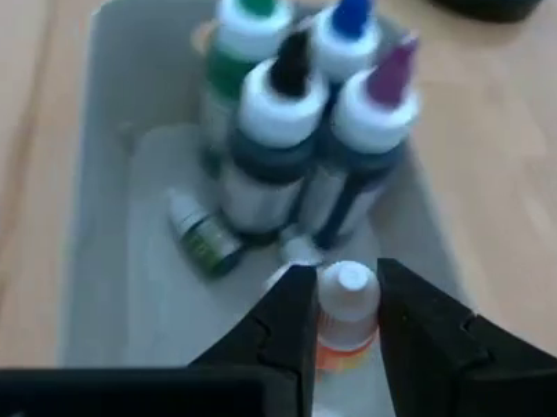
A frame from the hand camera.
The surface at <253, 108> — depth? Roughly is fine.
0.15 m
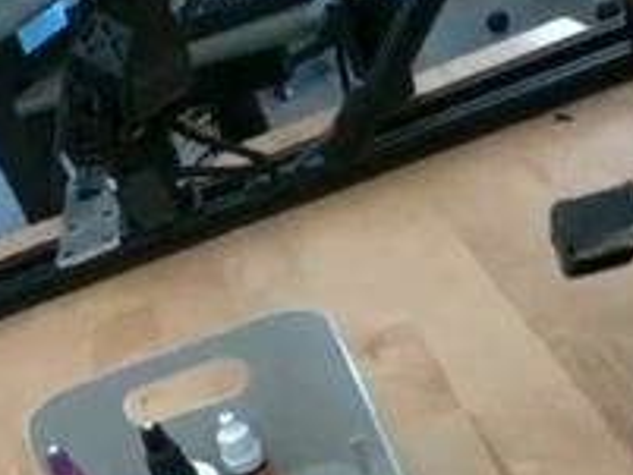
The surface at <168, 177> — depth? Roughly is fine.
0.75 m
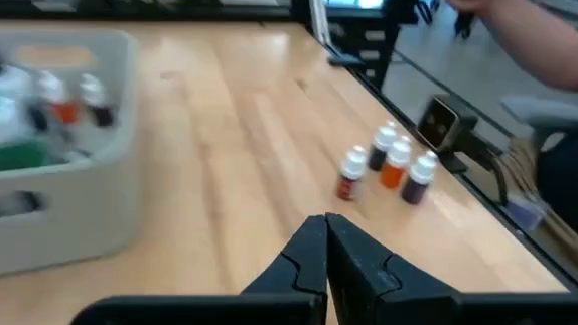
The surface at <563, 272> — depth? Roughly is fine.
0.24 m
